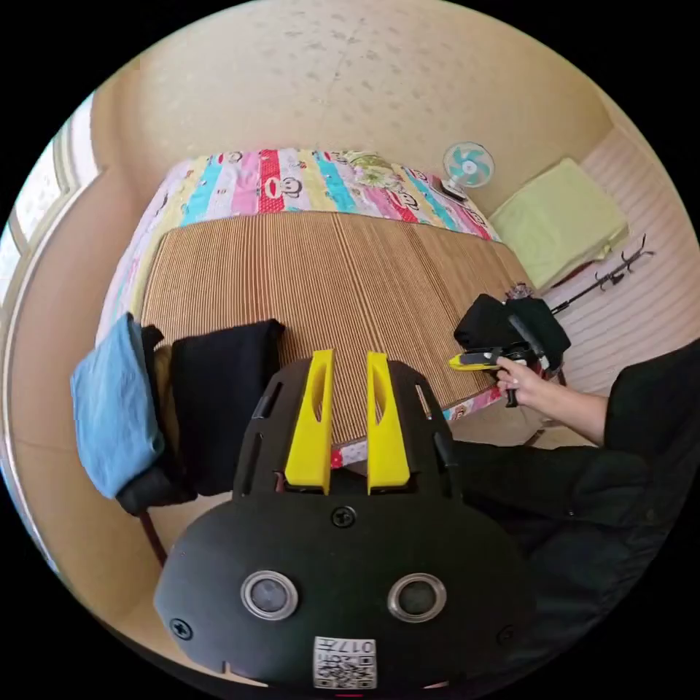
**Question:** So is pixel (251, 400) further from the camera than 82 centimetres, would you say?
**Answer:** nope

**Question:** farther from camera: pixel (365, 175) than pixel (461, 364)?
**Answer:** yep

**Question:** How far is pixel (251, 400) located from pixel (461, 364)? Round it. Write numbers in words.
**Answer:** sixty-two centimetres

**Question:** I need the actual distance from pixel (460, 372) to pixel (365, 175), not the on-screen one. Round it. Write numbers in words.
**Answer:** one hundred eighteen centimetres

**Question:** Depth estimate for pixel (460, 372), please. Round it. Write numbers in words.
**Answer:** sixty-six centimetres

